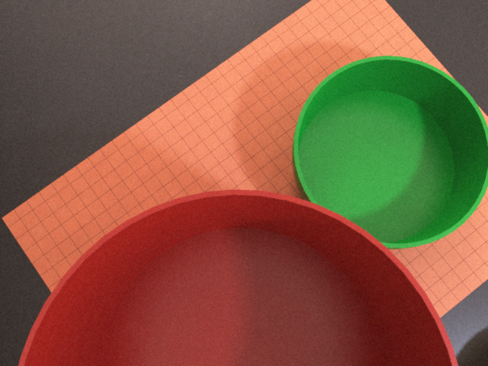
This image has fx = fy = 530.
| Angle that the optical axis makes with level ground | 79 degrees |
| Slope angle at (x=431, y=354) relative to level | 90 degrees |
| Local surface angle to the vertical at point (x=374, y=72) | 4 degrees |
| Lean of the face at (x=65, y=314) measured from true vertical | 0 degrees |
